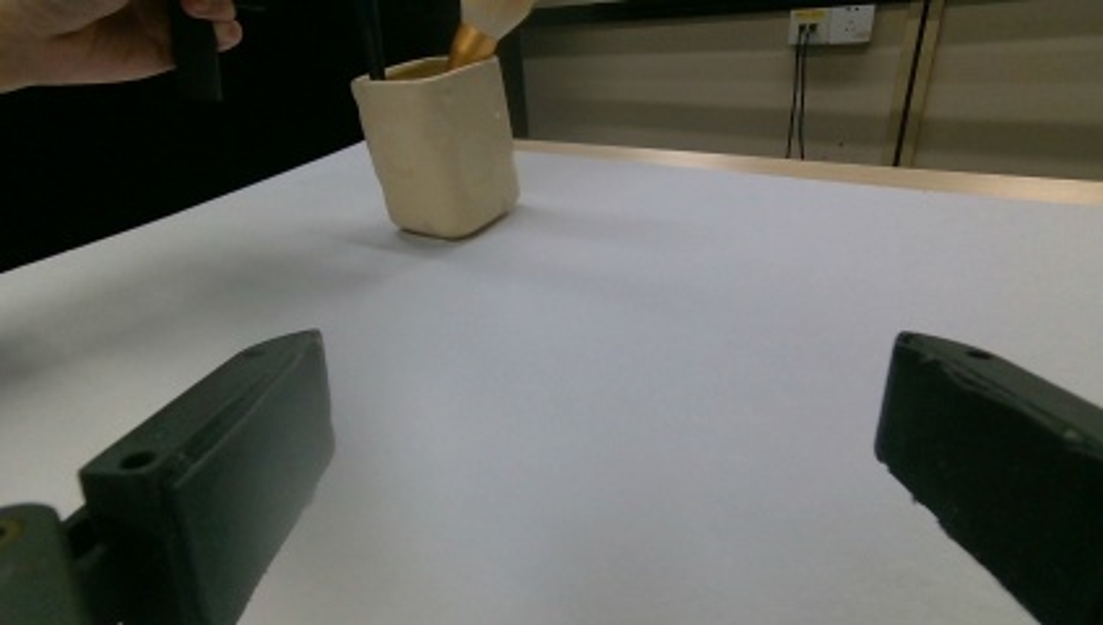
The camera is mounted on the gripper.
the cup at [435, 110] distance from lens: 34.5 centimetres.
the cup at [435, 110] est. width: 9.9 centimetres.
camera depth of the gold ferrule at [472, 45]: 36.8 centimetres.
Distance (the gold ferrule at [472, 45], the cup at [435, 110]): 5.8 centimetres.
